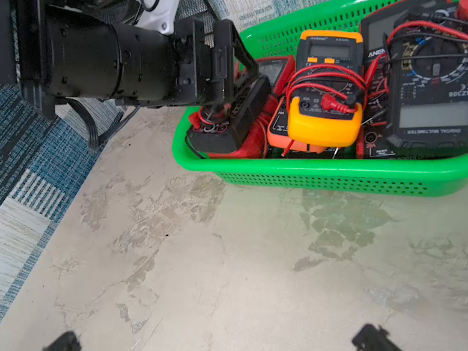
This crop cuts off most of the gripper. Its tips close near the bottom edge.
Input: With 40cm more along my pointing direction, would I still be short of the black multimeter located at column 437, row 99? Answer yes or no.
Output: no
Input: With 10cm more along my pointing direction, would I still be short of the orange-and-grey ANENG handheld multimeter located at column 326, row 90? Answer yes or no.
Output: yes
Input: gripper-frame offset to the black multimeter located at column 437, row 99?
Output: It's 0.173m to the right, 0.042m up and 0.175m forward.
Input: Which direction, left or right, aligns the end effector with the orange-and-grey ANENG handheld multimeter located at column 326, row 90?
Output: Going by the photo, right.
